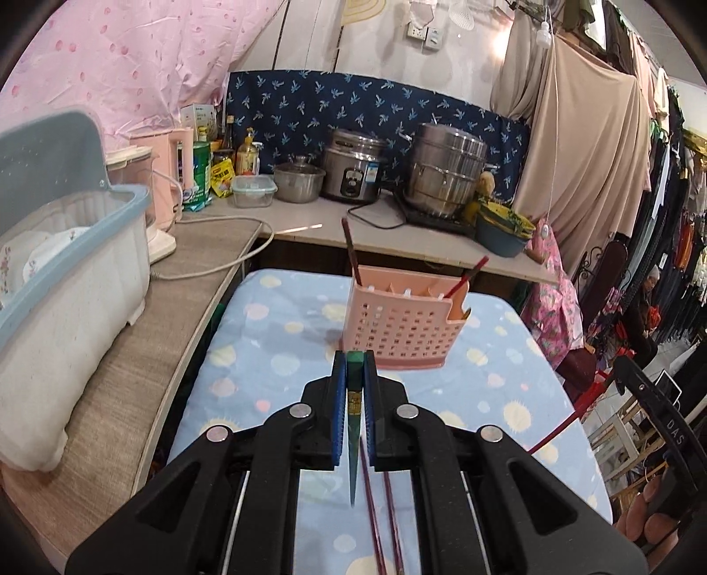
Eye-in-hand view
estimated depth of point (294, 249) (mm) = 821
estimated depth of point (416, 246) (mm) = 781
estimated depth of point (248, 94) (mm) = 922
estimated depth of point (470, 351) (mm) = 488
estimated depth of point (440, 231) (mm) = 941
